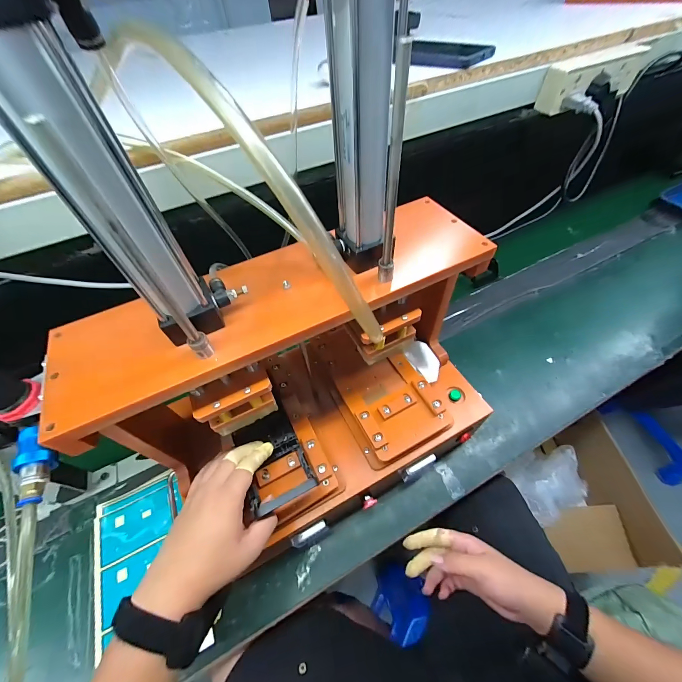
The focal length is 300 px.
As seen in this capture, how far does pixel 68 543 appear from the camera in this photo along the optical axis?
1.615ft

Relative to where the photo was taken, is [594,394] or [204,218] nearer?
[594,394]

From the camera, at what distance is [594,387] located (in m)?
0.605

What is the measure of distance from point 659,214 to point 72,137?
1.368 m

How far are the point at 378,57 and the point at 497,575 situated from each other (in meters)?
0.505

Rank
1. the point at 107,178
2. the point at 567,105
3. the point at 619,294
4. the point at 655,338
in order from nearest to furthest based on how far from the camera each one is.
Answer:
the point at 107,178 → the point at 567,105 → the point at 655,338 → the point at 619,294

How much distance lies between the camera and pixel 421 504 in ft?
1.630

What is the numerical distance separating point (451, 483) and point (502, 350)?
31.7 centimetres

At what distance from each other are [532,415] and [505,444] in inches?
3.50

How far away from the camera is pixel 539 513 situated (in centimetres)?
82.2

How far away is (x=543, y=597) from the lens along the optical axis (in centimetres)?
34.2

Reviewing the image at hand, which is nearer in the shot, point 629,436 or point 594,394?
point 594,394

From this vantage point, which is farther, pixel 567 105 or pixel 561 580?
pixel 561 580

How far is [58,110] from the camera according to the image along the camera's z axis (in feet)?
0.466

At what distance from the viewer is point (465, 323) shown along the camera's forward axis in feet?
2.295

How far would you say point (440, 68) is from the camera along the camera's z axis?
1.182 ft

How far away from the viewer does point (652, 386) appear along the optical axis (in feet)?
3.980

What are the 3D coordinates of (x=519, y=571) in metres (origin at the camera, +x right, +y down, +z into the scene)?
(0.212, 0.273, 0.357)

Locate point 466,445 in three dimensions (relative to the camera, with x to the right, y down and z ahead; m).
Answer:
(0.228, 0.189, 0.546)

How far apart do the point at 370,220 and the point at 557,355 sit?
597 millimetres

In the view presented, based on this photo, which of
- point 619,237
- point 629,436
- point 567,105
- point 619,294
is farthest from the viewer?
point 629,436

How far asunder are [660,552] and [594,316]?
0.644 metres

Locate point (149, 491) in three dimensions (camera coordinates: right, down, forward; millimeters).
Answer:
(-317, 249, 499)
